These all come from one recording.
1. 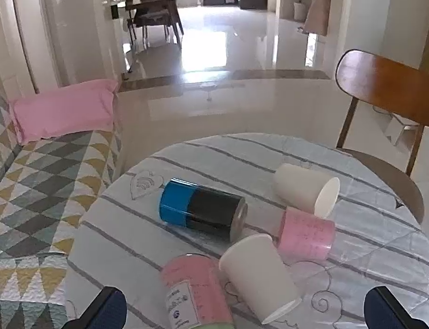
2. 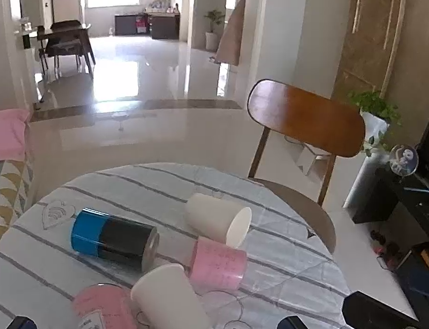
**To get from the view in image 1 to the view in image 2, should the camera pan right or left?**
right

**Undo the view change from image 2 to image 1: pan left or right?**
right

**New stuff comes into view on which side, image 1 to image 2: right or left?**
right

